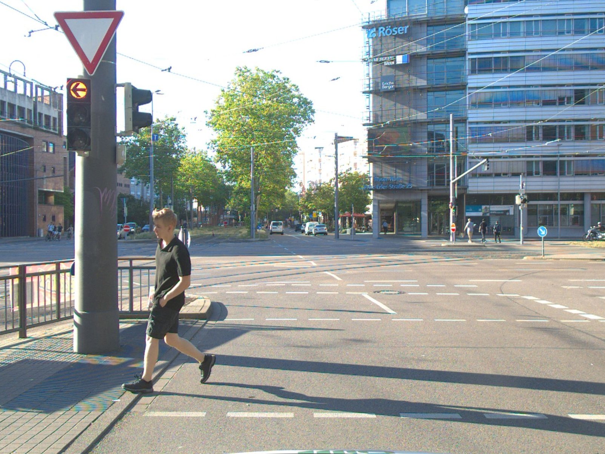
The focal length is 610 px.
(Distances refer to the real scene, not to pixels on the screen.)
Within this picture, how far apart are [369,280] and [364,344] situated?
30.0 feet

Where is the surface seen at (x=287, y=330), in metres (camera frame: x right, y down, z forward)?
(-0.21, 1.44, 8.93)

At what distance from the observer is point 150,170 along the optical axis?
232 ft

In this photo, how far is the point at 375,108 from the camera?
212 ft

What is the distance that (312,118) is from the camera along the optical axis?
74.4 meters

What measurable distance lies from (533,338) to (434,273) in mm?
10579

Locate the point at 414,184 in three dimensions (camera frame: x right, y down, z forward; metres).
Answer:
(11.67, -4.22, 62.95)

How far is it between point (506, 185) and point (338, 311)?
5247cm

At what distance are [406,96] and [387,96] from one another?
82.1 inches

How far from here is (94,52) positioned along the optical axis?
23.9ft

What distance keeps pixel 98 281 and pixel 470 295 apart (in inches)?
346

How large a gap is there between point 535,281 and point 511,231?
1853 inches

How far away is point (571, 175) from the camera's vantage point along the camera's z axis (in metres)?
58.7

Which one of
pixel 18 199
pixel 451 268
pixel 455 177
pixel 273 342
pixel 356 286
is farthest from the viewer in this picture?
pixel 18 199

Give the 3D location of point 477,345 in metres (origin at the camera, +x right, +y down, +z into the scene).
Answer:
(2.29, 1.49, 7.99)

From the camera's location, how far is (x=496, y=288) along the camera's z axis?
1500 centimetres

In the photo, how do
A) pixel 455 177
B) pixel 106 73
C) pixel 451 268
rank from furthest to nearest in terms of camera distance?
pixel 455 177, pixel 451 268, pixel 106 73

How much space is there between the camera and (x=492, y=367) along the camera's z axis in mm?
6699

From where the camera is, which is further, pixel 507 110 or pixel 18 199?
pixel 18 199

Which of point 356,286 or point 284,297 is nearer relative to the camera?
point 284,297

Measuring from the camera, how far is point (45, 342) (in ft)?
26.6

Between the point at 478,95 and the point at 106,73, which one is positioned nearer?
the point at 106,73

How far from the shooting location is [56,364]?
6756mm
